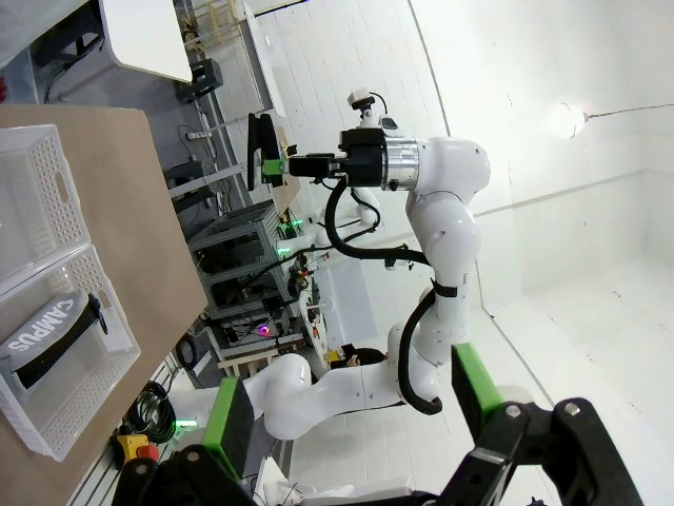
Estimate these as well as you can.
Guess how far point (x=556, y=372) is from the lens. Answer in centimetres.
324.8 centimetres
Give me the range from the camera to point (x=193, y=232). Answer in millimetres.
2828 millimetres
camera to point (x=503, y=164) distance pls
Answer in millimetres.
4131 millimetres
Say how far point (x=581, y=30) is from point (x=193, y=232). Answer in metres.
4.951 metres
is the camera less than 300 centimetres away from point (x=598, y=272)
Nope
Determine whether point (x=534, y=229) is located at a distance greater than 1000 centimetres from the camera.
Nope
